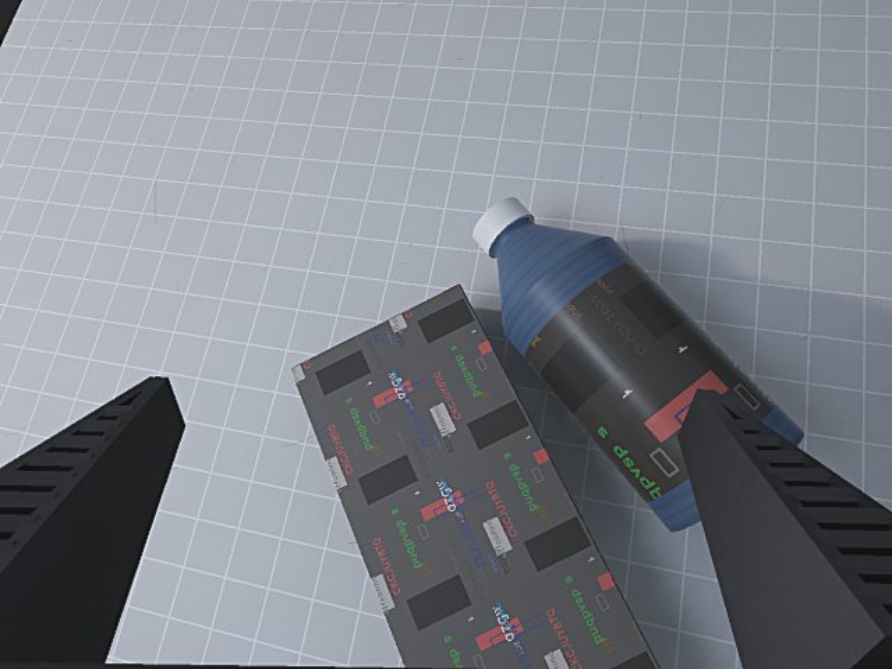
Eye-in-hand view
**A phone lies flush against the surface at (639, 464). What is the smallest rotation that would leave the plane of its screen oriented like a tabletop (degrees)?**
59

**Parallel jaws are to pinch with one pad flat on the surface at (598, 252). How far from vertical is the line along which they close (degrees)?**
28

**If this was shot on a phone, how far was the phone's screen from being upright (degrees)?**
71

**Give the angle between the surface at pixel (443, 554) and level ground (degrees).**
0

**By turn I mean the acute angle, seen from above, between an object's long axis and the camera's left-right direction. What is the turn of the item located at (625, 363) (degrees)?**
53

